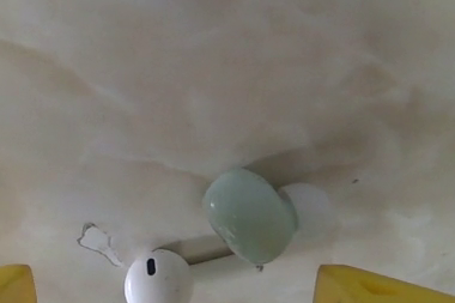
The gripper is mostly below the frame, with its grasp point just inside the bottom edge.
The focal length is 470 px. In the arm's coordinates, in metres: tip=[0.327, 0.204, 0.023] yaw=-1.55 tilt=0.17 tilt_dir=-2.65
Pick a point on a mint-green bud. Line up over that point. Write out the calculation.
Mint-green bud: at (250, 217)
Going straight down, the gripper lands at: (169, 227)
Gap right in the picture ≈ 0.014 m
Gap up in the picture ≈ 0.015 m
Picture right, in the arm's axes = (cos(yaw), sin(yaw)) = (cos(-1.55), sin(-1.55)) = (0.021, -1.000)
Picture up, in the arm's axes = (-sin(yaw), cos(yaw)) = (1.000, 0.021)
Move = gap right × picture right + gap up × picture up = 0.014 × (0.021, -1.000) + 0.015 × (1.000, 0.021) = (0.015, -0.014) m
New position = tip + move = (0.327, 0.204) + (0.015, -0.014) = (0.342, 0.190) m
Length of the move = √(0.015² + (-0.014)²) = 0.021 m
Lined up before moving (within 0.02 m)? 0.021 ≥ 0.02, so no
